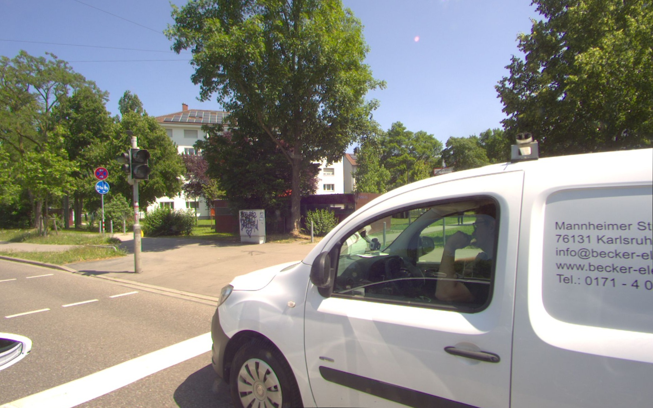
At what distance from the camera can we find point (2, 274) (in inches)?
337

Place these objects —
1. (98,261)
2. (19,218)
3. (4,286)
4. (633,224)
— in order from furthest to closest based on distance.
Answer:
(19,218) → (98,261) → (4,286) → (633,224)

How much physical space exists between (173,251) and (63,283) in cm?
448

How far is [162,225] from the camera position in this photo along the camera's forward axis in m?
19.2

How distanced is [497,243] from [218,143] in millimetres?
16177

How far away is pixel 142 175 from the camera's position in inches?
328

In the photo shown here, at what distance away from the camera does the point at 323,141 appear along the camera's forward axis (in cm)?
1537

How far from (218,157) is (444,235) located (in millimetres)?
15686

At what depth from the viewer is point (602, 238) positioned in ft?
4.50

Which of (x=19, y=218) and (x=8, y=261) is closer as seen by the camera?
(x=8, y=261)

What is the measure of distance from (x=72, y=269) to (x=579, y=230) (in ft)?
37.0

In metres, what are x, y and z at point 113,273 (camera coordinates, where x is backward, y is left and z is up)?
(-8.51, 5.45, -1.55)

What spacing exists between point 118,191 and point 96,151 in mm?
7278

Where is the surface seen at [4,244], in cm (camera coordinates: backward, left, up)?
(-1609, 1551, -158)

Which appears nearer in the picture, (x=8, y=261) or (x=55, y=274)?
(x=55, y=274)

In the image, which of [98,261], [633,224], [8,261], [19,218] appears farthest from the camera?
[19,218]

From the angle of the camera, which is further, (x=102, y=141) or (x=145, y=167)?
(x=102, y=141)

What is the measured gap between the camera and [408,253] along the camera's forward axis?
329 cm

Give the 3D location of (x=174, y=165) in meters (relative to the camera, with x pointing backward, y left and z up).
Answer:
(-29.19, 13.33, 3.74)

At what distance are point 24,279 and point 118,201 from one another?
20.0 m

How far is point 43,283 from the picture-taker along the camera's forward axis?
295 inches

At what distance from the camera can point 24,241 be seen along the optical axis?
17.8 meters

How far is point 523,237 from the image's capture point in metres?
1.47
